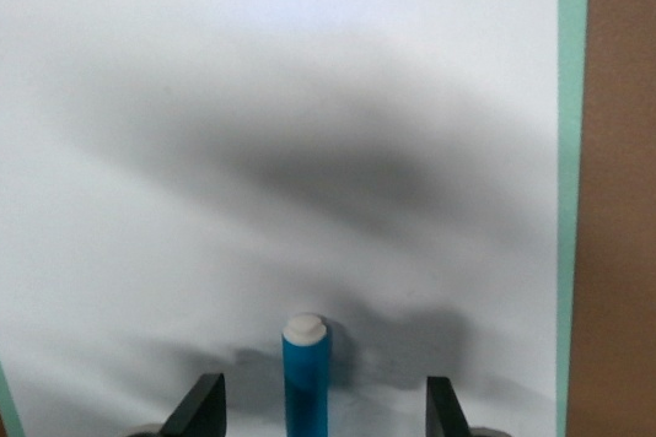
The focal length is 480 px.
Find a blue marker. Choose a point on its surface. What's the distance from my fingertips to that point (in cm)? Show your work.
Where the fingertips would meet: pixel (329, 398), depth ~ 16.4 cm
Blue marker: pixel (305, 420), depth ~ 17.1 cm
Ahead = object depth - fingertip depth = 17.1 - 16.4 = 0.7 cm
Right of the fingertips ~ -0.9 cm
Down from the fingertips ~ 1.1 cm
Straight-line distance = sqrt(ahead**2 + right**2 + down**2) = sqrt(0.7**2 + (-0.9)**2 + 1.1**2) = 1.6 cm
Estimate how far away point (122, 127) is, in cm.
15.6
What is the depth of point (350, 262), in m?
0.167
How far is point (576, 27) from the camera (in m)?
0.146
